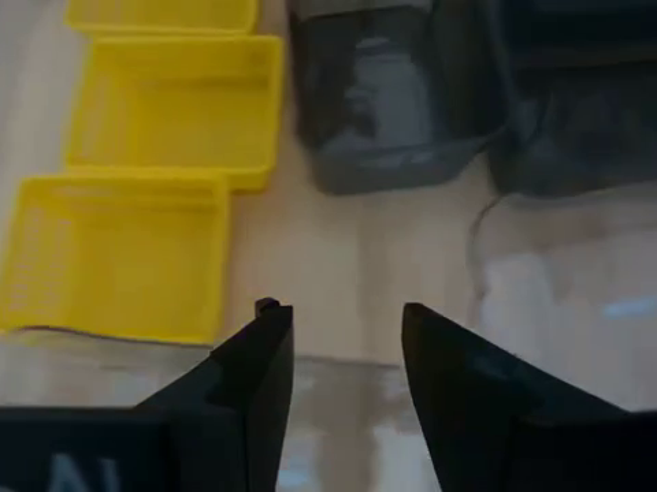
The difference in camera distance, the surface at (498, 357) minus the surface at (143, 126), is -30.2 centimetres.
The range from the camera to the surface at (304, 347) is 32.6 centimetres.
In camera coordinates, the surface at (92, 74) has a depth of 34.1 centimetres.
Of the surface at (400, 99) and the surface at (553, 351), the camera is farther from the surface at (400, 99).
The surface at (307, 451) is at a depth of 30.4 centimetres.
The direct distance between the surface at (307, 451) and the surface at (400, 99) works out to 28.7 centimetres.
